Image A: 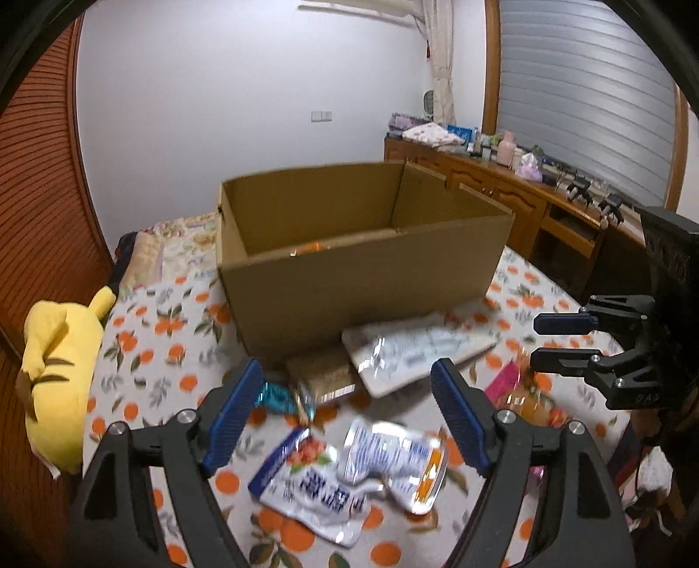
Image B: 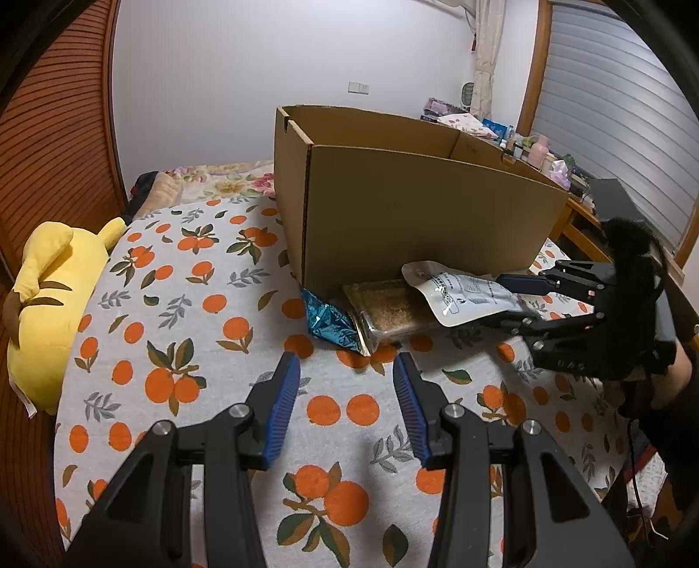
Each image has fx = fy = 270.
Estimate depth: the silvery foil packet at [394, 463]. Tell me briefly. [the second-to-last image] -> Depth: 6.2 inches.
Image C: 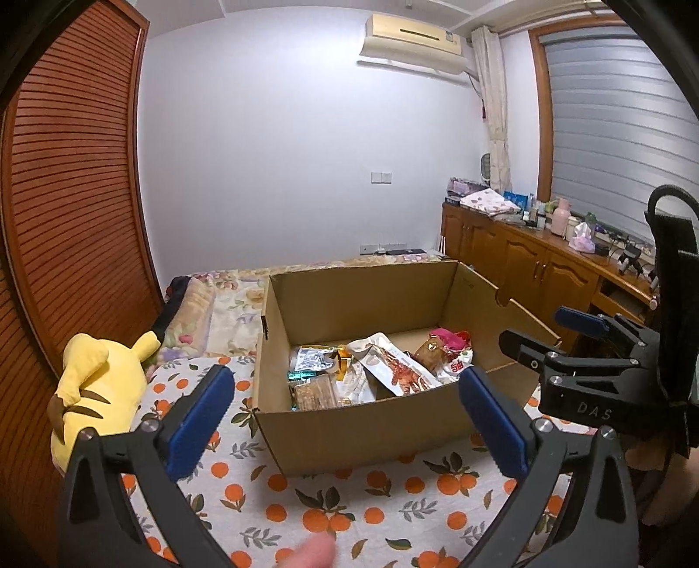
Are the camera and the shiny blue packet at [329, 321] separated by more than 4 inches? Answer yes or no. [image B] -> Yes.
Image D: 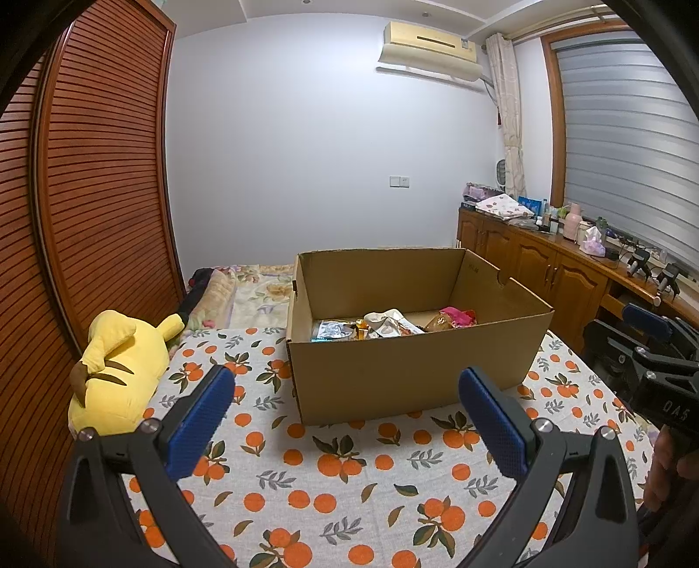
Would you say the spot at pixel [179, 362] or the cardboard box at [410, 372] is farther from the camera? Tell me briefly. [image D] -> The spot at pixel [179, 362], it's more distant.
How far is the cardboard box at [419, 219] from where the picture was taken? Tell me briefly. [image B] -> I'd estimate 7.3 inches.
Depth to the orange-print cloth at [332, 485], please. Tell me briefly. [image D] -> I'd estimate 8.0 inches.
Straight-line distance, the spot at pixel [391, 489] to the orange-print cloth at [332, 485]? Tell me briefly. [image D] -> That's roughly 2.2 inches.
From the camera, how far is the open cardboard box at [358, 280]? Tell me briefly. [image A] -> Depth: 8.2 inches.
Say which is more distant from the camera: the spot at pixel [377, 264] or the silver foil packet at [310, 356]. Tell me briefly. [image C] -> The spot at pixel [377, 264] lies farther out.
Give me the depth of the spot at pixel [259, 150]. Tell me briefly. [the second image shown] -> The spot at pixel [259, 150] sits about 69.3 inches away.
